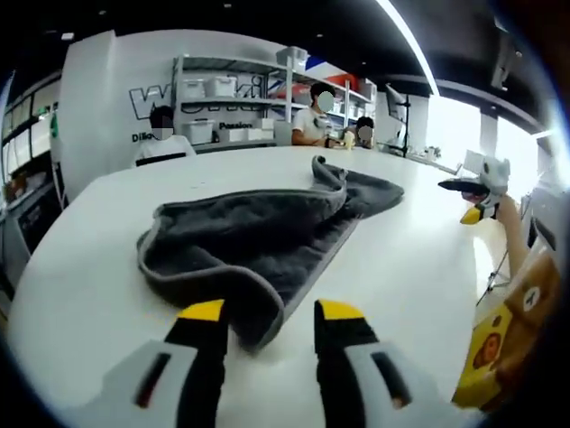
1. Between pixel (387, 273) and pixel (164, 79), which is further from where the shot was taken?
Pixel (164, 79).
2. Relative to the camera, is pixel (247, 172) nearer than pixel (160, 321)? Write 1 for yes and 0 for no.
0
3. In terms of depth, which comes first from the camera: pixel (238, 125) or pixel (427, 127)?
Pixel (238, 125).
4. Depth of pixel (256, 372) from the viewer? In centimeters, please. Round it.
10 centimetres.
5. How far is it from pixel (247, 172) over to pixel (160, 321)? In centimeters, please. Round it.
54 centimetres.
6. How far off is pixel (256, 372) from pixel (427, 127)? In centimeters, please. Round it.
582 centimetres.
